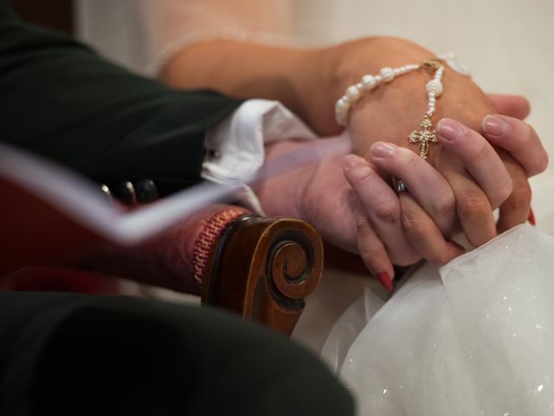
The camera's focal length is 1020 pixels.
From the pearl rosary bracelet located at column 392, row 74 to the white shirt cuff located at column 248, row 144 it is 10.1 cm.
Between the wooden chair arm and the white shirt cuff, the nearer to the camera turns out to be the wooden chair arm.
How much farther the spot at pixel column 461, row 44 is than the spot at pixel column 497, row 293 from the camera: 34.6 cm.
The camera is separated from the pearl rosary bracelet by 55.3 cm.
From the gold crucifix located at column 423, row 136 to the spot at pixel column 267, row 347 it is 17.5 cm.
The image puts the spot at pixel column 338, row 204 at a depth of 55.6 cm.
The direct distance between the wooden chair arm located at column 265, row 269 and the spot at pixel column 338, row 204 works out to 8.9 cm.
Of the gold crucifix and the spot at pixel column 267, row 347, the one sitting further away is the gold crucifix.
